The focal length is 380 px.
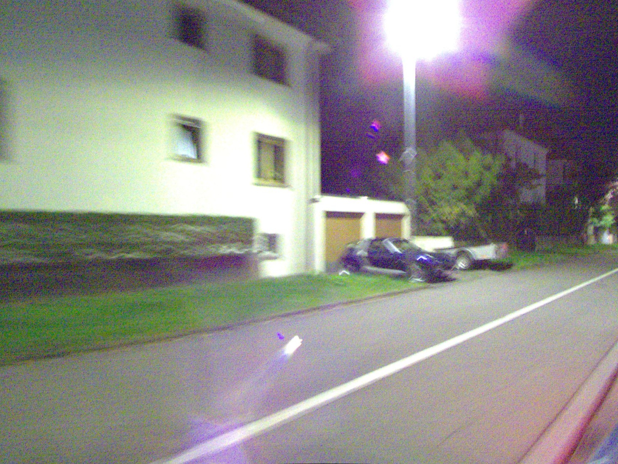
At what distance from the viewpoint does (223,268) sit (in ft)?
27.4

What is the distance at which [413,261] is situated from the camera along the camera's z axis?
9845mm

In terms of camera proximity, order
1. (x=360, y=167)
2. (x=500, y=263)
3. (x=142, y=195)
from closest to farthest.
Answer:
(x=142, y=195) < (x=500, y=263) < (x=360, y=167)

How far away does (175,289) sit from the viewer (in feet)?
24.5

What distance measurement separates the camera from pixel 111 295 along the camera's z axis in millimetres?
6859

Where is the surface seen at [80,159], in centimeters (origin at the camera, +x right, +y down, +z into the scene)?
(-460, -141, 796)

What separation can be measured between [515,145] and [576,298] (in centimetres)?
2024

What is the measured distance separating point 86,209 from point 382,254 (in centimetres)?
716

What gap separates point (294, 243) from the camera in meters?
11.8

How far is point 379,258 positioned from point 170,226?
565 cm

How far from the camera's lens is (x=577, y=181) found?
36649 millimetres

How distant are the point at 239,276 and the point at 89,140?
4075mm

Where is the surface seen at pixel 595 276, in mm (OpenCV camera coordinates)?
(8627, 1278, 11151)

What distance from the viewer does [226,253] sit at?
330 inches

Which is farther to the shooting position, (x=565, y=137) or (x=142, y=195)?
(x=565, y=137)

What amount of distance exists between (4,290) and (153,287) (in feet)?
7.06

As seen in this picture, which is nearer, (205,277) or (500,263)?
(205,277)

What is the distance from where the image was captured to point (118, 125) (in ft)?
27.2

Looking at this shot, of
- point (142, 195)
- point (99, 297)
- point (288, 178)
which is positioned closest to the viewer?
point (99, 297)

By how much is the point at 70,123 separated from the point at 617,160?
139 feet

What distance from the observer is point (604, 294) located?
8.00 meters

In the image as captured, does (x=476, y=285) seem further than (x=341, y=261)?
No

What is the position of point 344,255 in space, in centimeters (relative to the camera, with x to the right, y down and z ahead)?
(109, 68, 1155)
